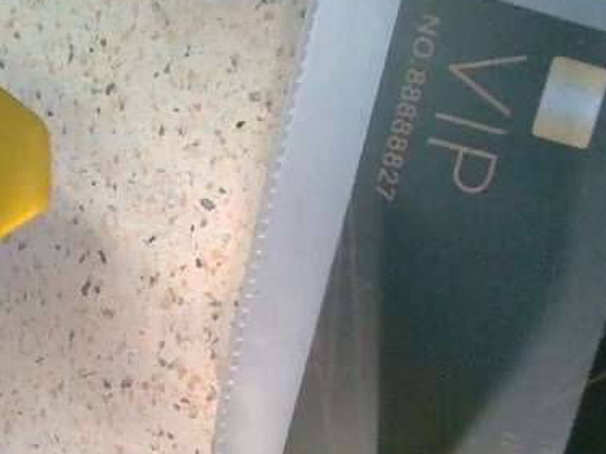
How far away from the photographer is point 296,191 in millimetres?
92

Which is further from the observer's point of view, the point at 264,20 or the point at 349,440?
the point at 264,20

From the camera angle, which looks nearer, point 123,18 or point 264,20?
point 264,20

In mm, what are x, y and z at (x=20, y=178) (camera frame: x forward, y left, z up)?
(98, 44, 8)

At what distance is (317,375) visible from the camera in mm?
92

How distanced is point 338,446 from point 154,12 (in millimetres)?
121

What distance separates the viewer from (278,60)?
0.142 meters

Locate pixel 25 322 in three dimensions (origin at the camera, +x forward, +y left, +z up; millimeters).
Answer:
(185, 83, -29)

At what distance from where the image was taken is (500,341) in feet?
0.296

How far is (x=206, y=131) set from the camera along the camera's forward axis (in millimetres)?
152

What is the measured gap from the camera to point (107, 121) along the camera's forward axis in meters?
0.171

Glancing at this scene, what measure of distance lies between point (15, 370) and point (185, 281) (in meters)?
0.074

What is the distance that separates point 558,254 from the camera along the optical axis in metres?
0.089

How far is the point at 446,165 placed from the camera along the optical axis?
9.0 centimetres

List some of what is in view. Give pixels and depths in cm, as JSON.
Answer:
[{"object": "black card", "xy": [492, 280], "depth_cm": 9.0}]

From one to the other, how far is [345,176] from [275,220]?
0.039 ft

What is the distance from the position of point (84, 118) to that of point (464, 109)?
120 millimetres

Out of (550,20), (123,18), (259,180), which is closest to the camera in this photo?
(550,20)
